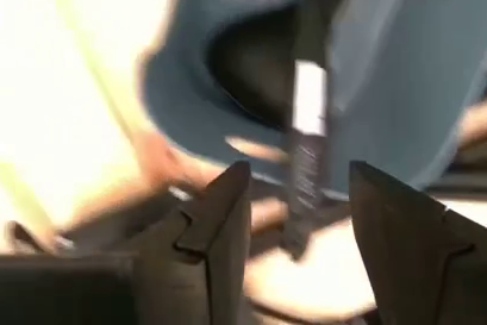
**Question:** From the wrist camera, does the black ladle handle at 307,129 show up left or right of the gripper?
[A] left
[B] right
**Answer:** B

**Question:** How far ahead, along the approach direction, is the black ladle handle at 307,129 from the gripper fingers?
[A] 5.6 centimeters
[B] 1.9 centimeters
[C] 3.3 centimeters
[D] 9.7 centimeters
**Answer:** D

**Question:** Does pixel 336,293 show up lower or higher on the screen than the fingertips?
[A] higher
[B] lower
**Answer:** B

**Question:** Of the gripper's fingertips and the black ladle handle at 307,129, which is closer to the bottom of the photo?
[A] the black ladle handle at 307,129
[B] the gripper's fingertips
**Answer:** B

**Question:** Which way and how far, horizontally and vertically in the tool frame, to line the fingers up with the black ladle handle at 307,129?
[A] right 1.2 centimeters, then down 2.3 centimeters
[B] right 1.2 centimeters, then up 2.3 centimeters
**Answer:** A

